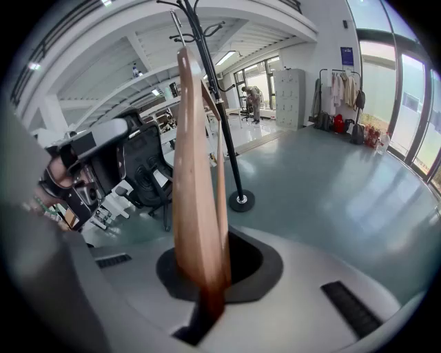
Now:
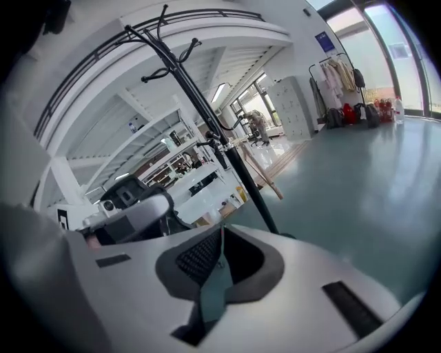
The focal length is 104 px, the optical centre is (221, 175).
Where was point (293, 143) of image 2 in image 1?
[280, 129]
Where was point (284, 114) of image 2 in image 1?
[281, 100]
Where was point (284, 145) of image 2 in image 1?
[271, 129]
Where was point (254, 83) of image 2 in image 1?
[265, 61]
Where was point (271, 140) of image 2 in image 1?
[261, 120]
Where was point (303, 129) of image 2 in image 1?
[293, 120]
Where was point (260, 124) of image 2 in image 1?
[256, 102]
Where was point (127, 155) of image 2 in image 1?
[121, 98]
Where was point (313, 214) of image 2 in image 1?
[272, 182]
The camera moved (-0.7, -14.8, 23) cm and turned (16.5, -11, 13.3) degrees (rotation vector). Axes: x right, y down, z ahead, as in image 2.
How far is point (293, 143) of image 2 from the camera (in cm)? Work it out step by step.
In image 1: (280, 129)
Lens distortion: too large to triangulate
Depth by eye: about 273.9 cm
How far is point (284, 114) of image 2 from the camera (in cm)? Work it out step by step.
In image 1: (281, 100)
Lens distortion: too large to triangulate
Depth by eye: about 265.9 cm
